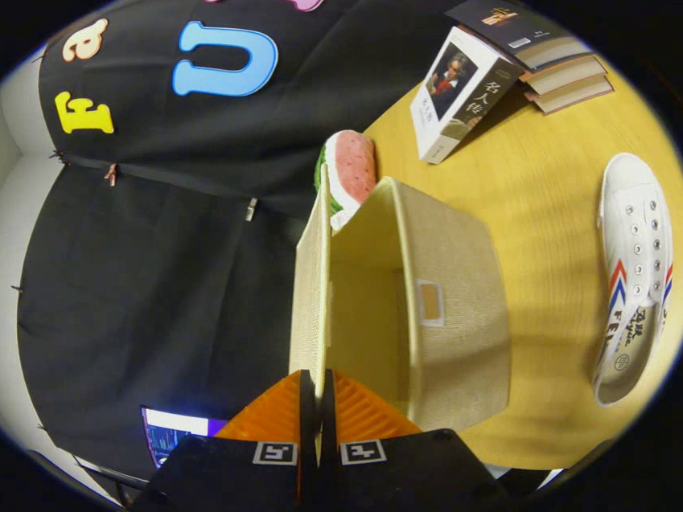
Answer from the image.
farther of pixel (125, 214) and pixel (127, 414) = pixel (125, 214)
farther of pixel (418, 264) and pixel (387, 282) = pixel (387, 282)
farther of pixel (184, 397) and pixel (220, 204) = pixel (220, 204)
